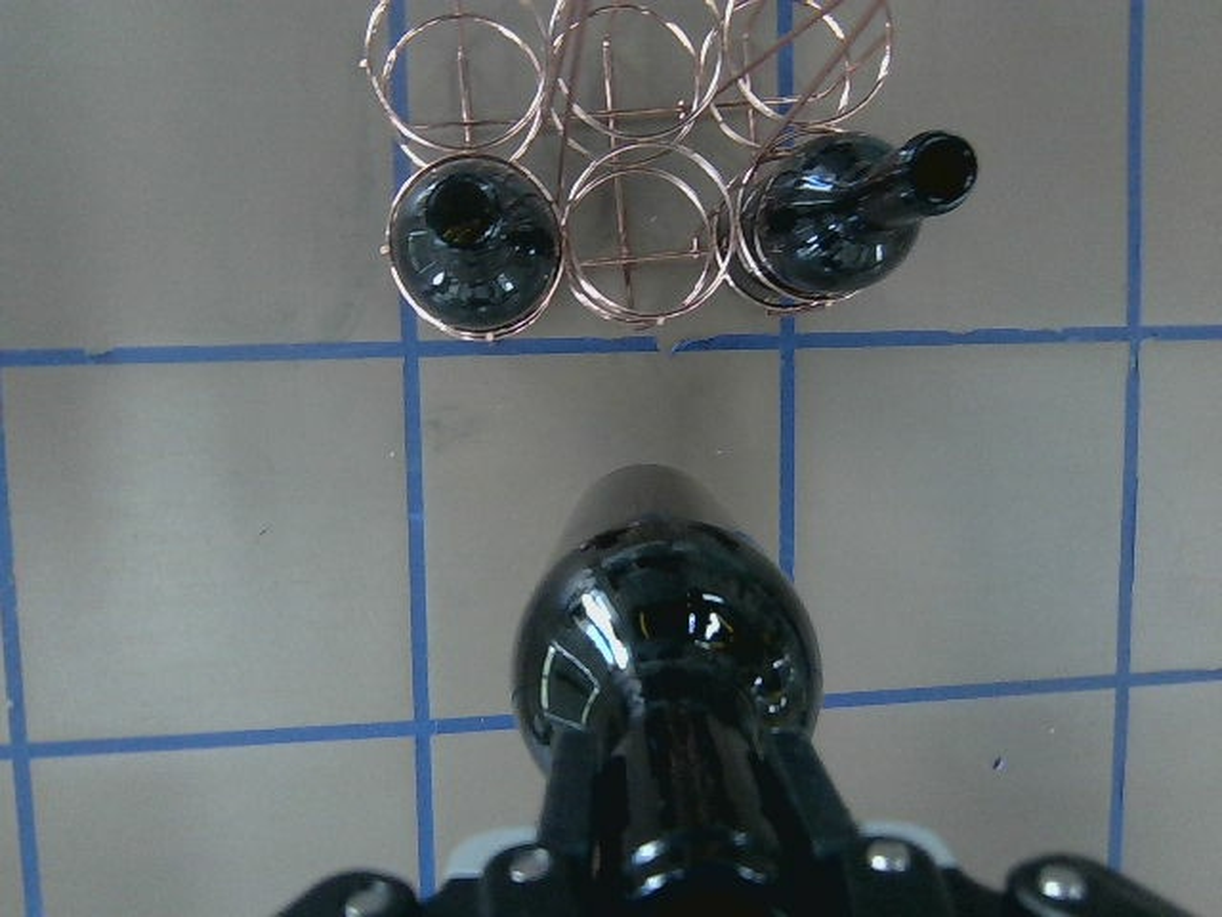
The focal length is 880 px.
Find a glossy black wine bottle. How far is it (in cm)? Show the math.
Pixel: (829, 218)
Edge pixels: (790, 153), (899, 262)
Apparent span = sqrt((899 - 790)^2 + (262 - 153)^2) = 154 px
Real span ≈ 7.2 cm
Depth = focal length * real span / apparent span = 880 * 7.2 / 154 = 41.1 cm
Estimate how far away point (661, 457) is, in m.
0.564
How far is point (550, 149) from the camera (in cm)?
54.0
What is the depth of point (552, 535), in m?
0.562
